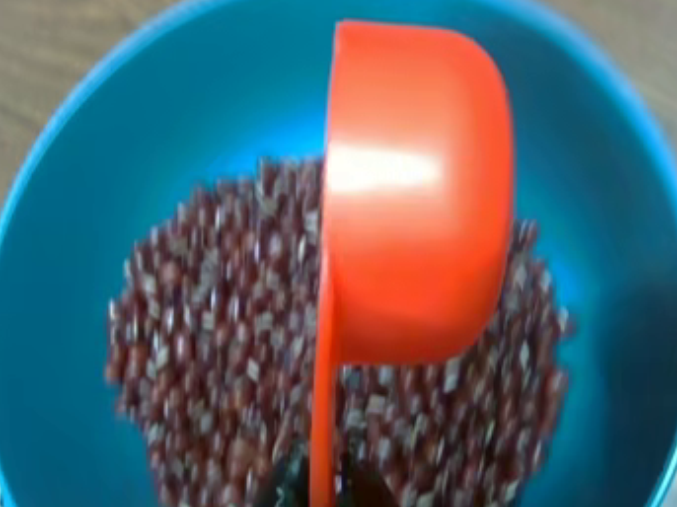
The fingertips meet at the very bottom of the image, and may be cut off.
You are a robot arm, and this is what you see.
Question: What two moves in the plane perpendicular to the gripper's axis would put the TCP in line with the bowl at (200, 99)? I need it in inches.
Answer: 1.7 inches left and 1.3 inches up.

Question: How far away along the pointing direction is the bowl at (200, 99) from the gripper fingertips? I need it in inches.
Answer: Approximately 4.9 inches.

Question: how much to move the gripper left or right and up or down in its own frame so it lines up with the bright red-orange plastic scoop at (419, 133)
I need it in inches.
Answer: 0.4 inches right and 1.9 inches up.

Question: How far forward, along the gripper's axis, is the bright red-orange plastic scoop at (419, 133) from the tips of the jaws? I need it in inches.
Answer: Approximately 0.8 inches.

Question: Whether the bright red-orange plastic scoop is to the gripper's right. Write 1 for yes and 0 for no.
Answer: 1

